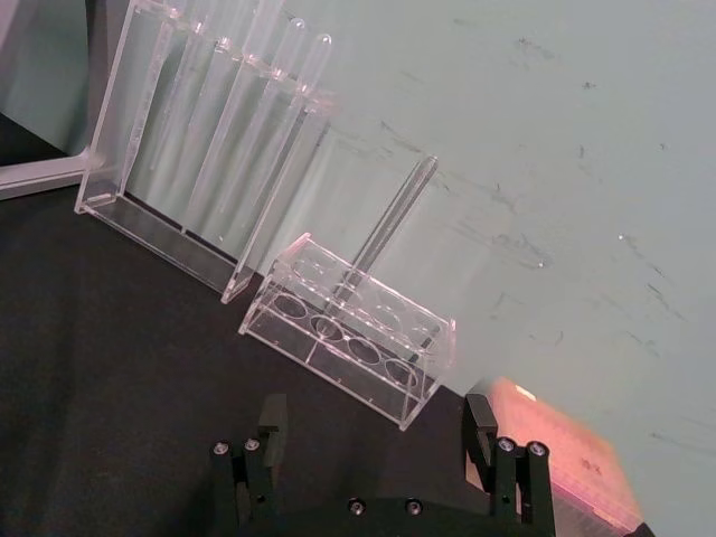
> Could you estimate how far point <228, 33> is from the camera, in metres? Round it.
roughly 0.32 m
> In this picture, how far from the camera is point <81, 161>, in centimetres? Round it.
roughly 41 cm
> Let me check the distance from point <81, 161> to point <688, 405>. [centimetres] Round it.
roughly 60 cm
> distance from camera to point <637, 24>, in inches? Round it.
roughly 12 in
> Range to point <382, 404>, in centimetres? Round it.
roughly 36 cm
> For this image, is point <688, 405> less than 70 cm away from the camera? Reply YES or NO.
YES
